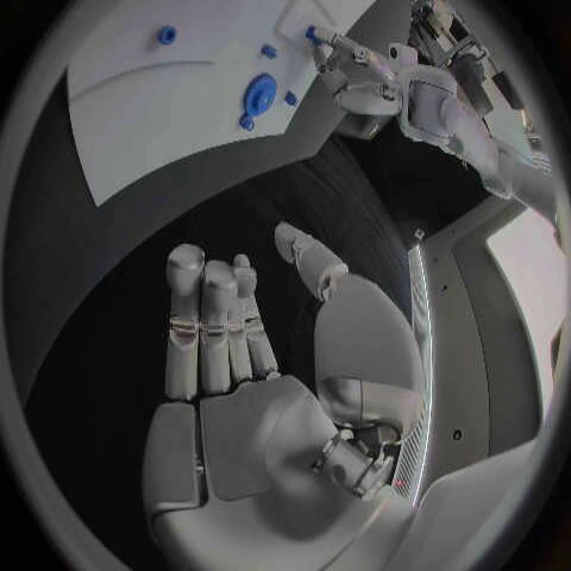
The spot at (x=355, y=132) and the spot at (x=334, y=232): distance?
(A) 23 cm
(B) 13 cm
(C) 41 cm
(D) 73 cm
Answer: (D) 73 cm
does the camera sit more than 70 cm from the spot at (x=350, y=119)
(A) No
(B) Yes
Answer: (B) Yes
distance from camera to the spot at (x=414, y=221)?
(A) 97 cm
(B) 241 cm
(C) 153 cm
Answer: (B) 241 cm
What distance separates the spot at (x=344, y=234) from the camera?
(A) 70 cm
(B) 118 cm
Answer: (B) 118 cm
